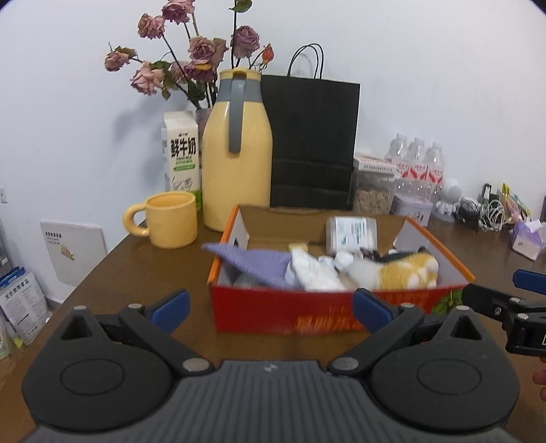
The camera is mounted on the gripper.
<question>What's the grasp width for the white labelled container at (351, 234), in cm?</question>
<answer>about 5.8 centimetres</answer>
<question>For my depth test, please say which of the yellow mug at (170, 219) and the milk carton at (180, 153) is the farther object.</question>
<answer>the milk carton</answer>
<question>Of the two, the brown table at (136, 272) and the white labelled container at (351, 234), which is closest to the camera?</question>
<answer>the brown table</answer>
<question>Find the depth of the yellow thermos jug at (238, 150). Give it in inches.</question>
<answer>about 16.4 inches</answer>
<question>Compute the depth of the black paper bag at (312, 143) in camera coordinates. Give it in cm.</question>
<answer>about 56.2 centimetres</answer>
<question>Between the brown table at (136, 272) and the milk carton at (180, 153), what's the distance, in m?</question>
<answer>about 0.288 metres</answer>
